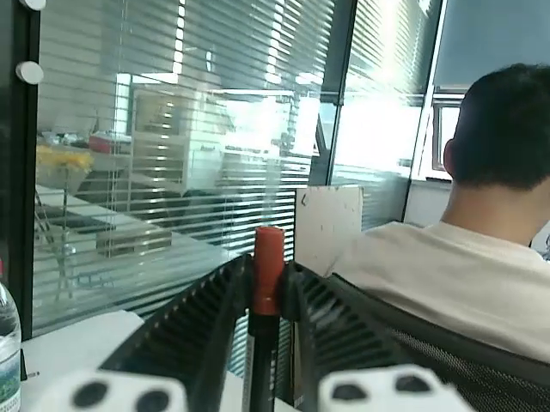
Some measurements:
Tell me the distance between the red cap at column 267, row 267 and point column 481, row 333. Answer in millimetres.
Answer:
429 mm.
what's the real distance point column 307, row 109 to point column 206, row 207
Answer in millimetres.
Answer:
479 mm.
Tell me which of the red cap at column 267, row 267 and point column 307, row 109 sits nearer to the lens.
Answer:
The red cap at column 267, row 267.
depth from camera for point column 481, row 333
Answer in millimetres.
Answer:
461 mm.
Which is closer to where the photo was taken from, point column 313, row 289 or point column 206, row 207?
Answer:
Point column 313, row 289.
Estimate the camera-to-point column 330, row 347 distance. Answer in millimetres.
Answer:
90 mm.
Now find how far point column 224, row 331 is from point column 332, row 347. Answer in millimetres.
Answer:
31 mm.
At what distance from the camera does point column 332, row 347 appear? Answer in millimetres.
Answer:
90 mm.
